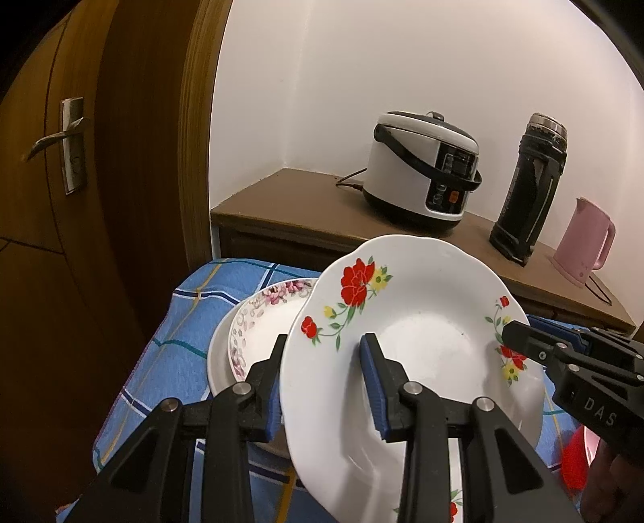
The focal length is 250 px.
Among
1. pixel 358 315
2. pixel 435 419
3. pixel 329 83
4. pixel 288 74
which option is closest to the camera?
pixel 435 419

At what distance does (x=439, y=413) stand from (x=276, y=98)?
60.4cm

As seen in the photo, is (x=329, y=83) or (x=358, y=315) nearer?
(x=358, y=315)

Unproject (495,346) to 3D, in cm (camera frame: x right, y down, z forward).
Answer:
(11.9, 5.0, 13.6)

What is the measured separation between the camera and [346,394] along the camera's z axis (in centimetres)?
10.9

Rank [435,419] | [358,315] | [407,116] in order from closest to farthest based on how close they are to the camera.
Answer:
[435,419] < [358,315] < [407,116]

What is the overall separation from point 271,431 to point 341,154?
0.691 meters

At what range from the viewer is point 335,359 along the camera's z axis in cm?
11.0

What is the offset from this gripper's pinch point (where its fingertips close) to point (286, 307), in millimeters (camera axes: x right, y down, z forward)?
(-38, -1, 122)

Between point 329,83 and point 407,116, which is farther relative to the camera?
point 329,83

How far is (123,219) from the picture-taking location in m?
0.289

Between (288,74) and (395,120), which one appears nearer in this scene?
(395,120)

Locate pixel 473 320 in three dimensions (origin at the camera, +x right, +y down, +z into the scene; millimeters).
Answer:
(104, 32, 147)

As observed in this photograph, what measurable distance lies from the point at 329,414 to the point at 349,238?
278 mm

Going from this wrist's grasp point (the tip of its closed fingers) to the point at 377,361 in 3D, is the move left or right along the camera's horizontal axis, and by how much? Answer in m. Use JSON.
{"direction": "right", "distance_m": 0.023}

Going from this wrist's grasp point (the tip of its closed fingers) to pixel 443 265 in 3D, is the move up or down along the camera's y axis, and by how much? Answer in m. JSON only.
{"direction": "up", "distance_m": 0.041}

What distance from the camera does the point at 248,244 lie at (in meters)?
0.379

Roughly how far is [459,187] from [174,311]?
463 mm

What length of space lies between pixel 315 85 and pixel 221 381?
2.309ft

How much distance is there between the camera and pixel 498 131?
497 millimetres

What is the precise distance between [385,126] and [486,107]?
450mm

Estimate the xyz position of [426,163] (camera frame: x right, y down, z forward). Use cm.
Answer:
(15.6, -17.0, 32.4)

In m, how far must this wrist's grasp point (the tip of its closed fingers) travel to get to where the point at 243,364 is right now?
0.089

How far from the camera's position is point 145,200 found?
26.5 cm

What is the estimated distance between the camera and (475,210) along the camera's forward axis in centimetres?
65.0

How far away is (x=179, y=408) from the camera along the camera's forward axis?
0.064m

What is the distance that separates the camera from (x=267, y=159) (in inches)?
20.51
